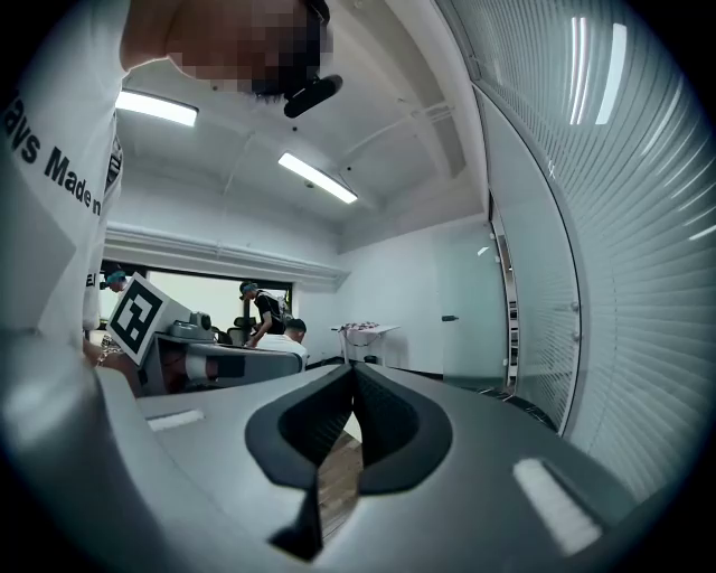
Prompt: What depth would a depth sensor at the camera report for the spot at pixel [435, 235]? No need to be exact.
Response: 2.4 m.

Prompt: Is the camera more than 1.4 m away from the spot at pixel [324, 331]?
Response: Yes.

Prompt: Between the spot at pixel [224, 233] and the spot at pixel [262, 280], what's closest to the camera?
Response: The spot at pixel [224, 233].

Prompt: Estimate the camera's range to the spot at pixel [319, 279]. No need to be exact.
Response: 3.5 m.

